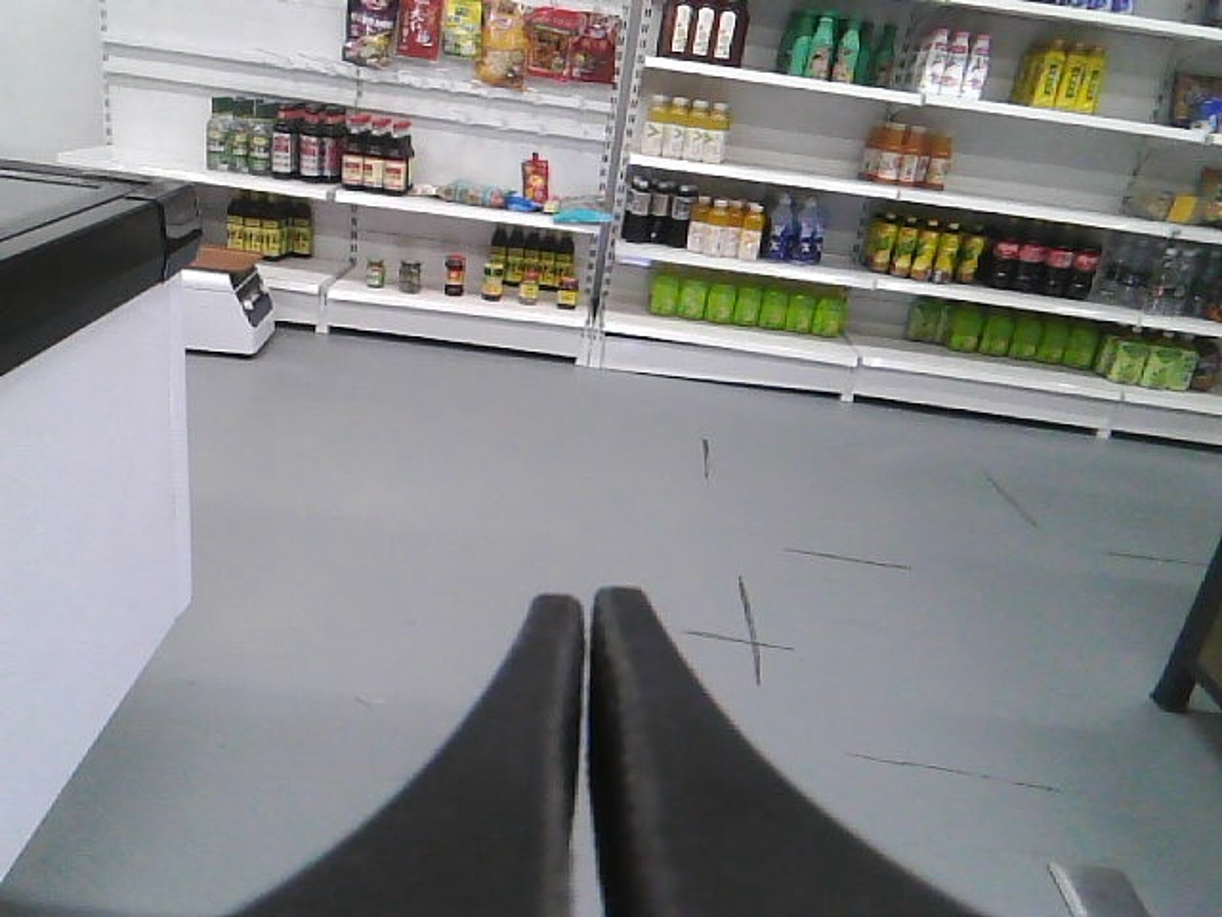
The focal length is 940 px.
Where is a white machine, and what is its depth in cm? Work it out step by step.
Location: (226, 304)
Edges: (228, 251), (228, 352)
Apparent size = 352 − 251 = 101 px
Physical size ≈ 32.4 cm
Depth = focal length × physical size ÷ apparent size = 940 × 32.4 ÷ 101 = 301.5 cm
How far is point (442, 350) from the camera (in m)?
3.208
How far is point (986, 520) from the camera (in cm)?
248.1
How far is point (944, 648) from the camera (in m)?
1.885
